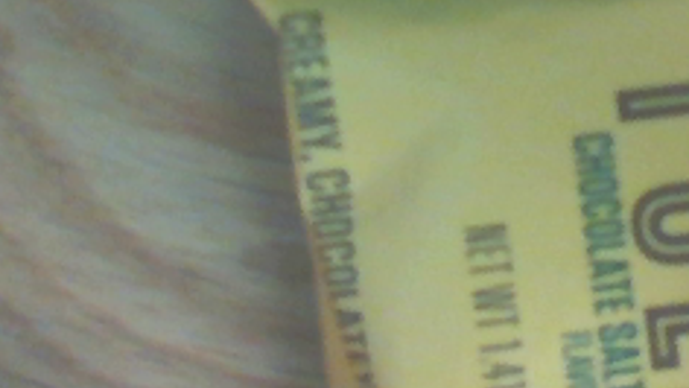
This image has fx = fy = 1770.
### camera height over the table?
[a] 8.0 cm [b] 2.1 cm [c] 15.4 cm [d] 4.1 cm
c

